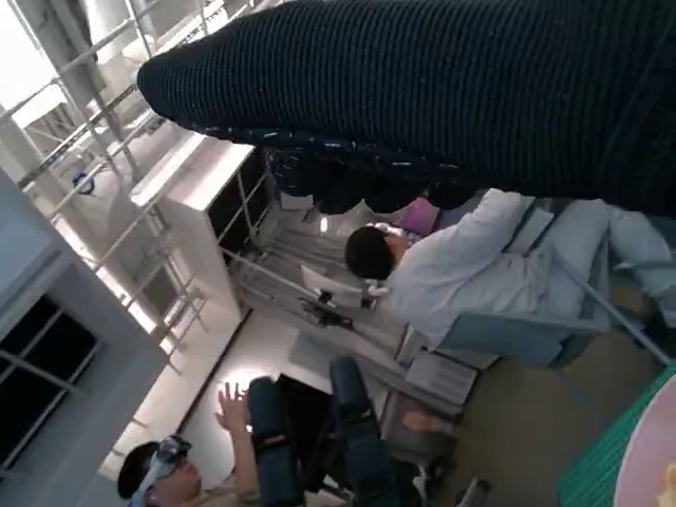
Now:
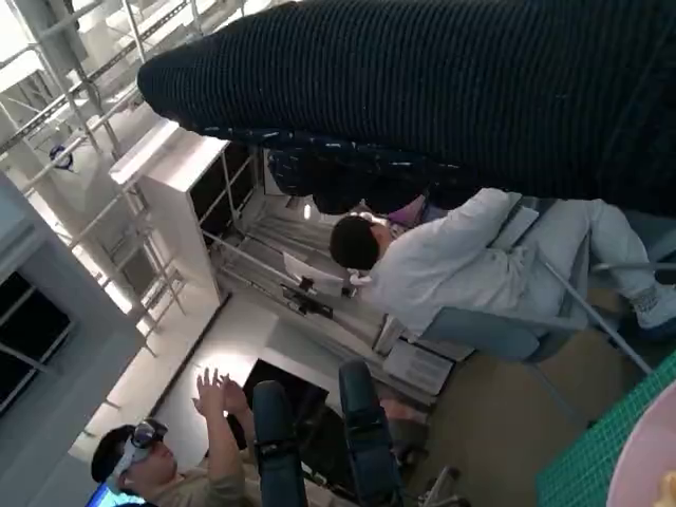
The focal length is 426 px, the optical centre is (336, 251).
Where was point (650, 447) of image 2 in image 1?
[656, 441]
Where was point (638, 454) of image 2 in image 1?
[644, 449]
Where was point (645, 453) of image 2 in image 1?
[652, 448]
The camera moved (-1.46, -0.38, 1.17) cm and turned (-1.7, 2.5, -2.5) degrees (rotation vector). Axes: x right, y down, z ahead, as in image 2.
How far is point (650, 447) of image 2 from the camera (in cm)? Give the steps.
Same point in image 1: (656, 441)
Lens distortion: small
Without the rotation = (656, 441) rotated by (1.7, -2.5, 2.5) degrees = (616, 433)
Parallax in x = 616 - 650 = -34 px
Pixels from centre = 616 - 336 = 280 px
Depth = (focal length * move right - pixels from centre * move ahead) / parallax = (426 * (-1.46) - 280 * 1.17) / (-34) = (-621.96 - 327.6) / (-34) = -949.56 / (-34) = 27.9 cm
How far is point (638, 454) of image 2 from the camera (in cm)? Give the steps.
Same point in image 1: (644, 449)
Lens distortion: small
Without the rotation = (644, 449) rotated by (1.7, -2.5, 2.5) degrees = (605, 441)
Parallax in x = 605 - 638 = -33 px
Pixels from centre = 605 - 336 = 269 px
Depth = (focal length * move right - pixels from centre * move ahead) / parallax = (426 * (-1.46) - 269 * 1.17) / (-33) = (-621.96 - 314.73) / (-33) = -936.69 / (-33) = 28.4 cm
